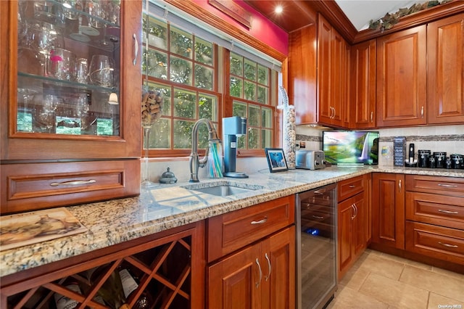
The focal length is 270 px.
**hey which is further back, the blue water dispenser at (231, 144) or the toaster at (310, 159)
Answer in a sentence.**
It would be the toaster.

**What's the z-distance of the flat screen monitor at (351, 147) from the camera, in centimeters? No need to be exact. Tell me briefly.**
Somewhere near 296cm.

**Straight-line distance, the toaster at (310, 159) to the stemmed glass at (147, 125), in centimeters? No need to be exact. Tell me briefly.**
approx 144cm

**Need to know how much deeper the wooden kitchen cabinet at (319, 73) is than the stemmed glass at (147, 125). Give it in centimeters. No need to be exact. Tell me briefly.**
Just about 99cm.

